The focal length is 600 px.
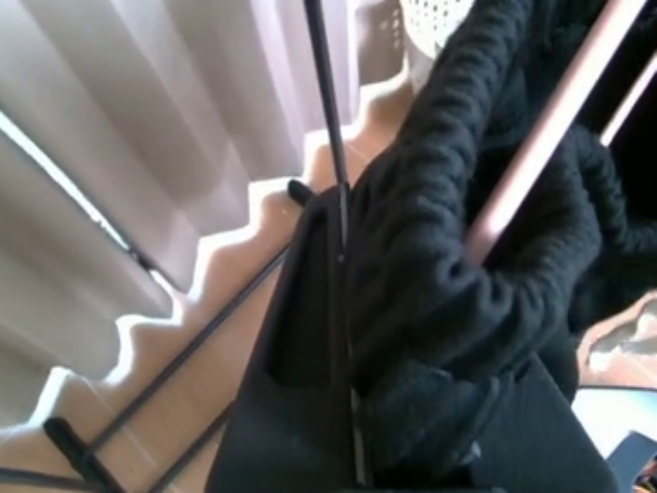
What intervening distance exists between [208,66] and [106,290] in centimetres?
51.1

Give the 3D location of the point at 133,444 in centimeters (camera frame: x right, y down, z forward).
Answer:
(-42.3, 43.3, 129.9)

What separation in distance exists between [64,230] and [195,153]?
0.930 feet

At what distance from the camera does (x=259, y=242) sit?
4.810 ft

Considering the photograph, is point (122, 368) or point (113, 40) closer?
point (113, 40)

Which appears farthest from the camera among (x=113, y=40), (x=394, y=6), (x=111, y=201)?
(x=394, y=6)

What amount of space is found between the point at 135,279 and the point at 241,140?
378 millimetres

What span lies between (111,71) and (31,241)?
32.5 centimetres

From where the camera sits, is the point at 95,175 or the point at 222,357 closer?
the point at 95,175

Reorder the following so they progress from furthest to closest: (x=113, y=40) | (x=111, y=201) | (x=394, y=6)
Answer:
(x=394, y=6), (x=111, y=201), (x=113, y=40)

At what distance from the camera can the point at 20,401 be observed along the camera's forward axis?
1.267 metres

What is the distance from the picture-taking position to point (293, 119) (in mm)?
1336

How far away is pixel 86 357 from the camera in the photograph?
4.338 feet

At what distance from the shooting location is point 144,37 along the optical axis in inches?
35.24

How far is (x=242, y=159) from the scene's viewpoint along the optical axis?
1.391 m

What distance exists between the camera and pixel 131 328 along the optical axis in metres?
1.416

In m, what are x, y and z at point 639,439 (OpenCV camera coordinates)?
(0.496, 0.307, 0.941)

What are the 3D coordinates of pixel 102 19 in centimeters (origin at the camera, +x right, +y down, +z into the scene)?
(-31.6, -32.0, 82.4)

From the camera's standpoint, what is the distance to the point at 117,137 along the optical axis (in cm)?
104.0

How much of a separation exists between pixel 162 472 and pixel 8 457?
35.1cm

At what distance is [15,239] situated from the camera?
98.6 centimetres

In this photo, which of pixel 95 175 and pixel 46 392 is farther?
pixel 46 392

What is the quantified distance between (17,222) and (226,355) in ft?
1.858
